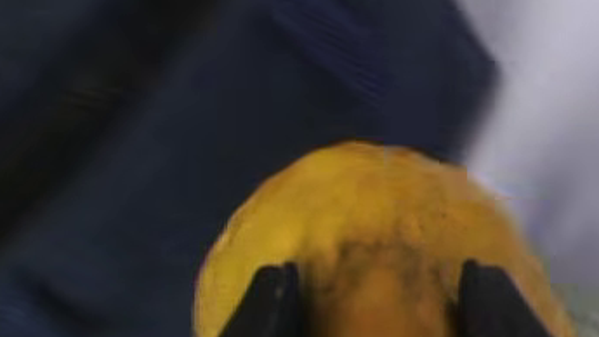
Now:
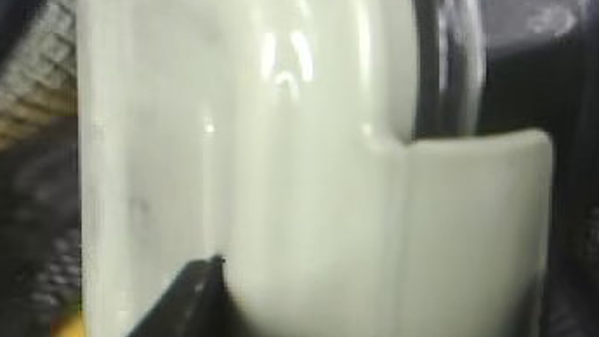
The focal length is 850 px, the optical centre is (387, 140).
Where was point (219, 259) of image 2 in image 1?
moved
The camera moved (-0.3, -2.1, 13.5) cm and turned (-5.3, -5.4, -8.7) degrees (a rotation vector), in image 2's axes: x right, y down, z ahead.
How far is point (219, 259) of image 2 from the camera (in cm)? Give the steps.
Same point in image 1: it moved, so can't triangulate
Depth by eye ≈ 11.2 cm
